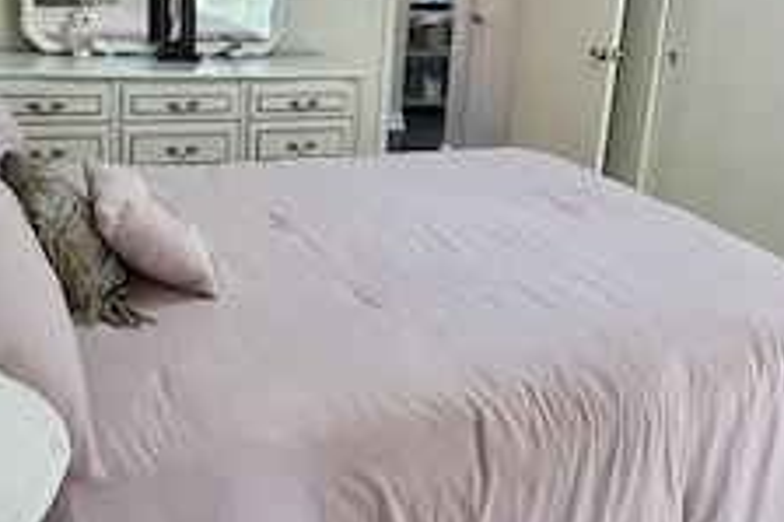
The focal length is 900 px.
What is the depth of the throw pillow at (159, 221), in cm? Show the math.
Endpoints: (84, 166), (214, 296)
Actual size ≈ 34.3 cm
Size in pixels = √((214 - 84)² + (296 - 166)²) = 184 px
Distance = focal length × actual size / size in pixels = 900 × 34.3 / 184 = 167.8 cm
